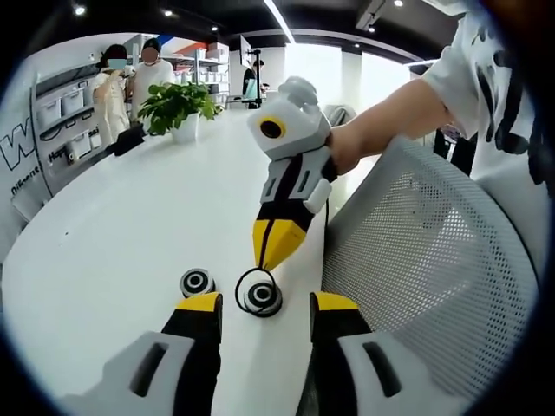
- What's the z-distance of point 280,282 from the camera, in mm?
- 217 millimeters
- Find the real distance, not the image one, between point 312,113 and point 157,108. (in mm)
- 755 millimeters
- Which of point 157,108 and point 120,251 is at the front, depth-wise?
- Point 120,251
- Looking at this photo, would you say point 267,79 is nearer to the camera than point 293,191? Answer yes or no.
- No
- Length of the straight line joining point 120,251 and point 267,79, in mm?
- 5277 millimeters
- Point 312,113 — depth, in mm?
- 164 millimeters
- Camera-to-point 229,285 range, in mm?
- 210 millimeters
